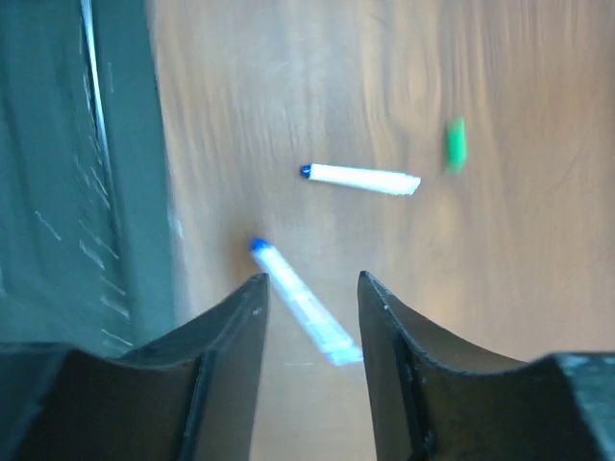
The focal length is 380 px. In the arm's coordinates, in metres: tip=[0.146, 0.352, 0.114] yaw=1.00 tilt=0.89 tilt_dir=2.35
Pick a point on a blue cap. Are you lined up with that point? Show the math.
Blue cap: pixel (257, 244)
Where the gripper would land, going straight down: (271, 260)
Error right in the image ~ -0.009 m
Error up in the image ~ 0.011 m
Image right, in the arm's axes = (cos(yaw), sin(yaw)) = (cos(1.00), sin(1.00)) = (0.540, 0.841)
Image up, in the arm's axes = (-sin(yaw), cos(yaw)) = (-0.841, 0.540)
Move = error right * image right + error up * image up = -0.009 * (0.540, 0.841) + 0.011 * (-0.841, 0.540) = (-0.014, -0.002) m
New position = tip + move = (0.146, 0.352) + (-0.014, -0.002) = (0.132, 0.350) m
Length of the move = sqrt((-0.014)**2 + (-0.002)**2) = 0.014 m
Lined up (within 0.02 m)? 0.014 < 0.02, so yes
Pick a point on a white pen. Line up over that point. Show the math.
White pen: pixel (394, 182)
Where the gripper would land, going straight down: (271, 260)
Error right in the image ~ 0.084 m
Error up in the image ~ 0.053 m
Image right, in the arm's axes = (cos(yaw), sin(yaw)) = (cos(1.00), sin(1.00)) = (0.540, 0.841)
Image up, in the arm's axes = (-sin(yaw), cos(yaw)) = (-0.841, 0.540)
Move = error right * image right + error up * image up = 0.084 * (0.540, 0.841) + 0.053 * (-0.841, 0.540) = (0.001, 0.099) m
New position = tip + move = (0.146, 0.352) + (0.001, 0.099) = (0.147, 0.451) m
Length of the move = sqrt(0.001**2 + 0.099**2) = 0.099 m
Lined up already (within 0.02 m)? 0.099 >= 0.02, so no
